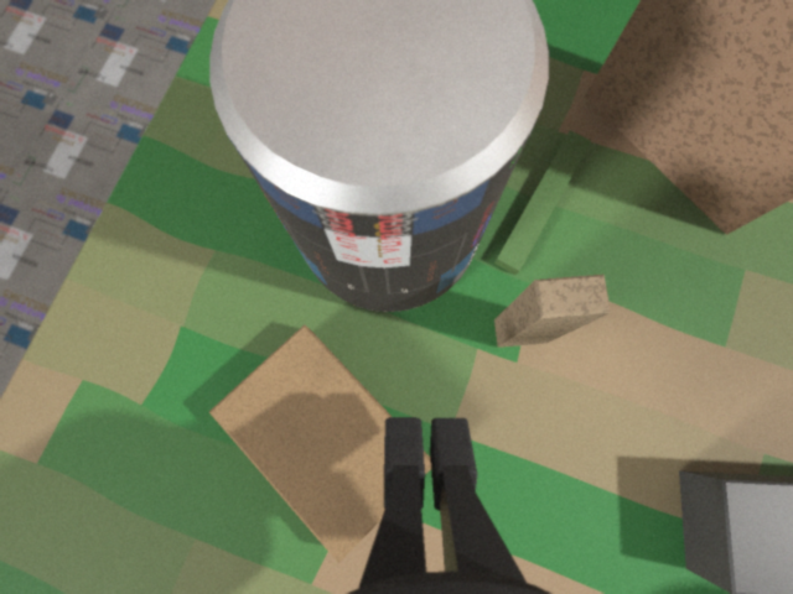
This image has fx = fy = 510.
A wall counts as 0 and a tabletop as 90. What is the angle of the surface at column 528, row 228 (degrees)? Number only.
90

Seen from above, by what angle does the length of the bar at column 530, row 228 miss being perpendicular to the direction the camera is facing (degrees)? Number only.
60

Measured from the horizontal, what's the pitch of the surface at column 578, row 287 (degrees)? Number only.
0

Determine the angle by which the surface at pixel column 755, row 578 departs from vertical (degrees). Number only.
90

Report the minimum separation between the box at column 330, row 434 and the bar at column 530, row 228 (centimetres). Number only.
7.3

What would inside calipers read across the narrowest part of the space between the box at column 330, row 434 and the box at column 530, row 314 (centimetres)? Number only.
4.9

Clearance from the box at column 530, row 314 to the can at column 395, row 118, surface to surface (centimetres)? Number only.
2.1

